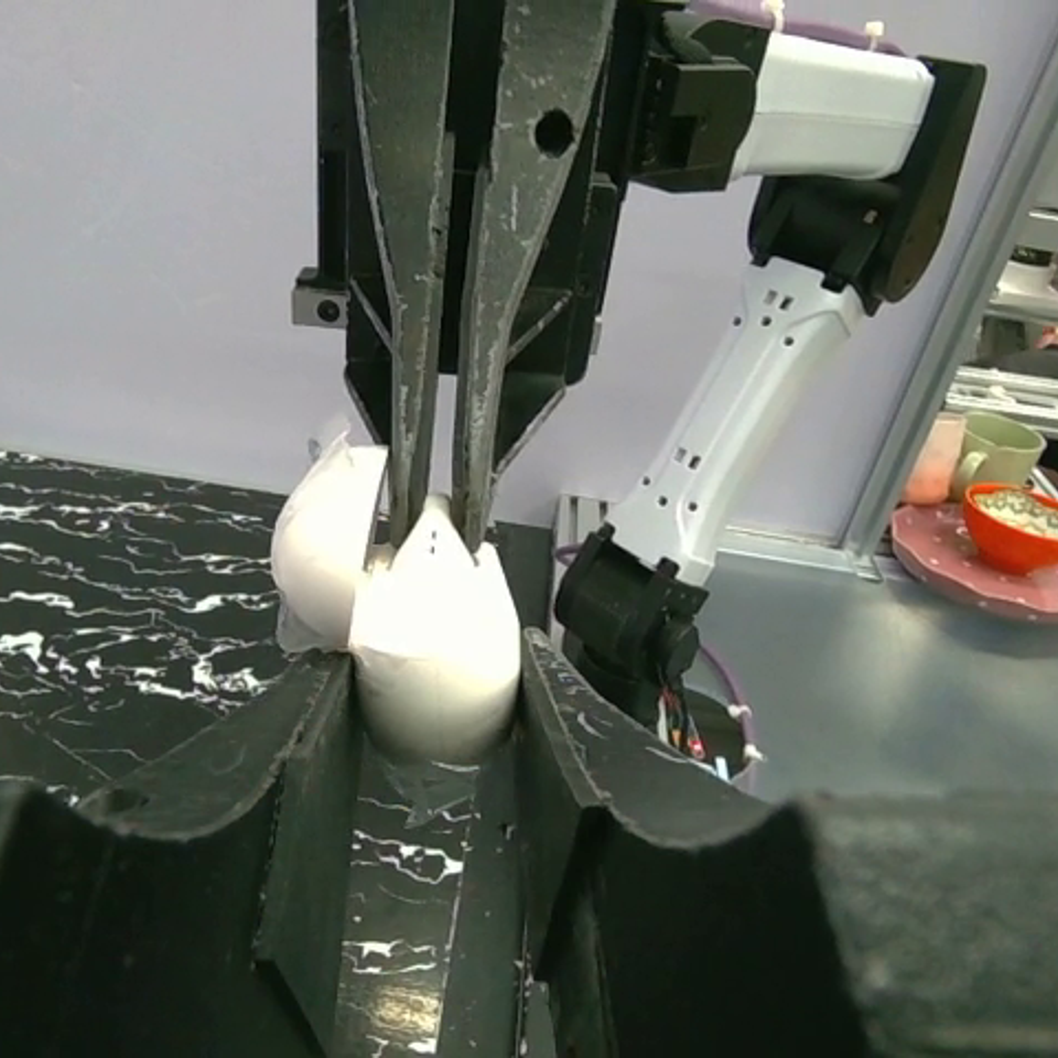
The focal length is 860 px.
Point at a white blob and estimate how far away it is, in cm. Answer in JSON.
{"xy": [435, 629], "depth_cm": 11.6}
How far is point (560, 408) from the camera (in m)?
0.84
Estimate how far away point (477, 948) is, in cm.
47.1
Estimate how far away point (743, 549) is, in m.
0.84
